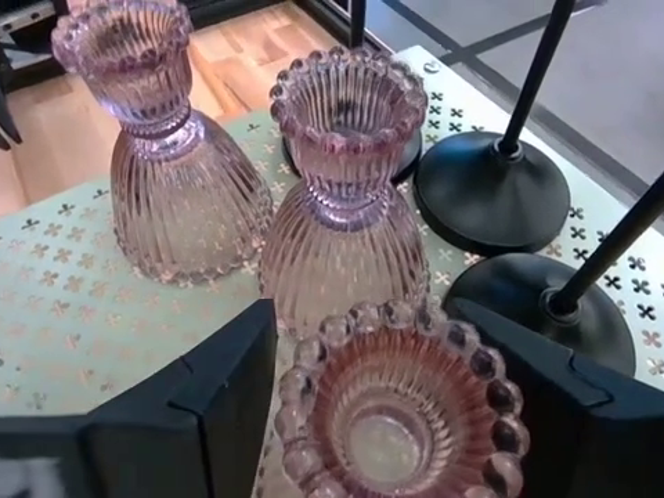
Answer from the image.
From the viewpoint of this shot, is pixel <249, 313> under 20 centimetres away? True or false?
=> true
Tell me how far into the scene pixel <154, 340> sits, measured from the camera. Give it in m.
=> about 0.170 metres
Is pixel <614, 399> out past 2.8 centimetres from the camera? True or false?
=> true
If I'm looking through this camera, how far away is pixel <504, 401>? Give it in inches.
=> about 2.7 inches
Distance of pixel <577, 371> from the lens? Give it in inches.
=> about 2.7 inches
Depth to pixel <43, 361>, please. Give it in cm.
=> about 16.5 centimetres
